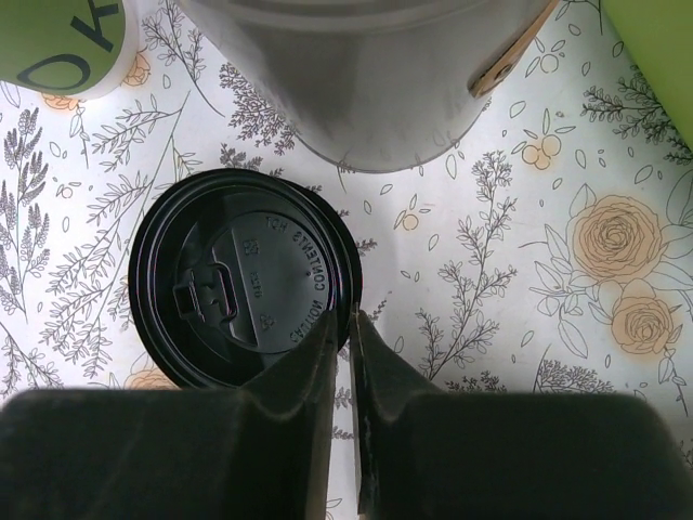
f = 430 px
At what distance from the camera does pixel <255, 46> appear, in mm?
86 millimeters

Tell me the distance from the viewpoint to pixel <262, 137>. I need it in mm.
208 millimeters

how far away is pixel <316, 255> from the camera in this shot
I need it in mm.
168 millimeters

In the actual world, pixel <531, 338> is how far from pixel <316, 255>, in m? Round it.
0.11 meters

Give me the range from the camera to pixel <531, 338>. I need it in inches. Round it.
8 inches

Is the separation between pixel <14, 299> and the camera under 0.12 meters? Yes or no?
no

